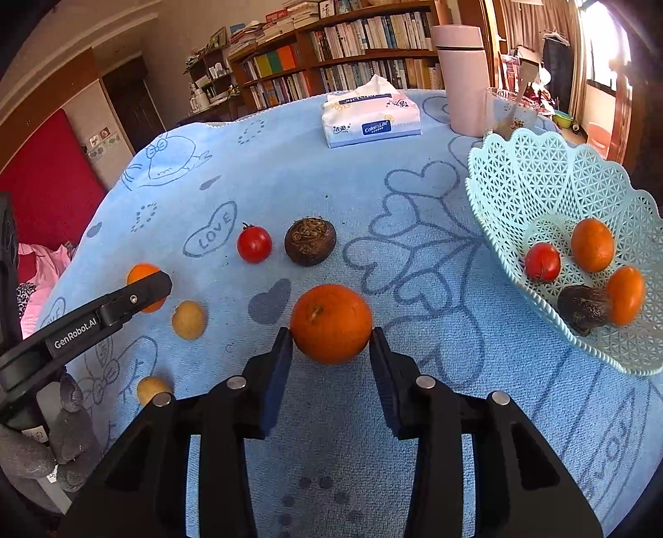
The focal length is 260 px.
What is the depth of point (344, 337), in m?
0.106
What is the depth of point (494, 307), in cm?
13.0
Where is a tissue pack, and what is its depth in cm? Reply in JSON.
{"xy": [373, 111], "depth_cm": 26.9}
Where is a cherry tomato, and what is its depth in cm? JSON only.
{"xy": [542, 260], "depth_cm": 11.7}
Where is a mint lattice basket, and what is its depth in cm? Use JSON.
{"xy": [530, 187], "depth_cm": 16.0}
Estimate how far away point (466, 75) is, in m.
0.205
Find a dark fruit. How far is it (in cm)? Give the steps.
Location: (309, 241)
Endpoints: (284, 242), (335, 242)
Size in pixels = 335 − 284 = 51 px
Actual size ≈ 3.8 cm
Depth = focal length × actual size / size in pixels = 260 × 3.8 / 51 = 19.4 cm
